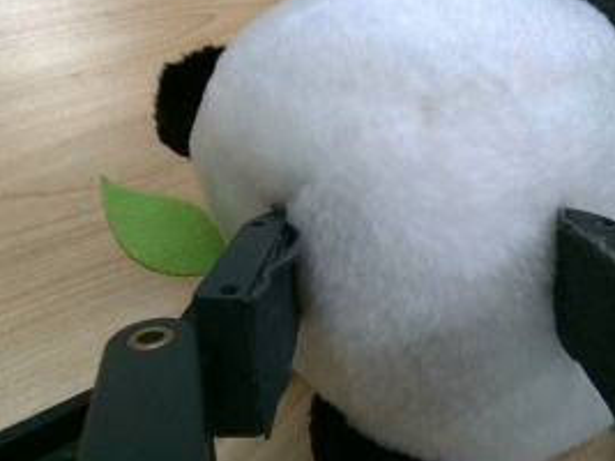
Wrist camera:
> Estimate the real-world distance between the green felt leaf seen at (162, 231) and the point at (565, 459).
approximately 0.161 m
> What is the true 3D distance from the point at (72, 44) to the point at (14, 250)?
approximately 0.101 m
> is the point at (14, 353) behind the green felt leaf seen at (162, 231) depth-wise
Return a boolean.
false
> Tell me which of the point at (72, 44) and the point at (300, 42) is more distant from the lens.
the point at (72, 44)
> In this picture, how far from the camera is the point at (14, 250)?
approximately 0.170 m
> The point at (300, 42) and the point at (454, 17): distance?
approximately 0.036 m
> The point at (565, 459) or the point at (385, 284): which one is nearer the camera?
the point at (385, 284)
